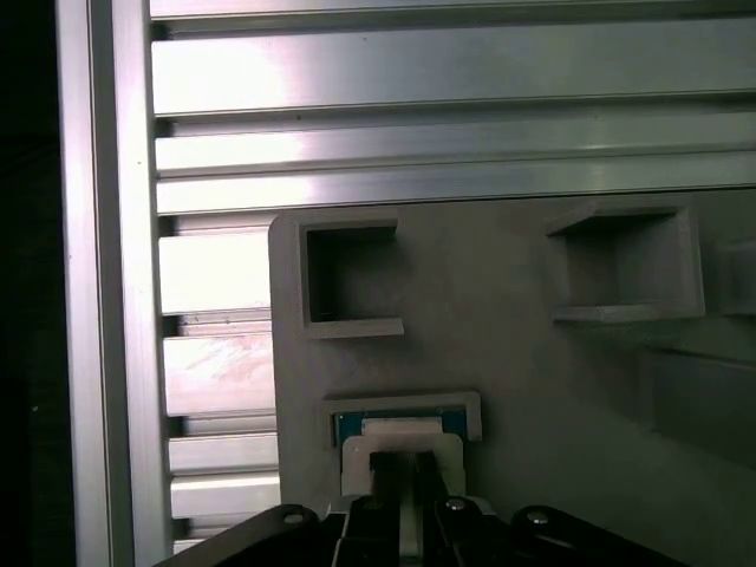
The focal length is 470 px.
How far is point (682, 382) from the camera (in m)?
0.16
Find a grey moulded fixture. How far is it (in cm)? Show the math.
Location: (629, 260)
Endpoints: (558, 265), (699, 255)
Apparent size = √((699 - 558)² + (265 - 255)²) = 141 px
Physical size ≈ 4.9 cm
Depth = focal length × physical size / apparent size = 470 × 4.9 / 141 = 16.3 cm
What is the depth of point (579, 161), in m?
0.19
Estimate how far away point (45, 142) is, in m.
1.01
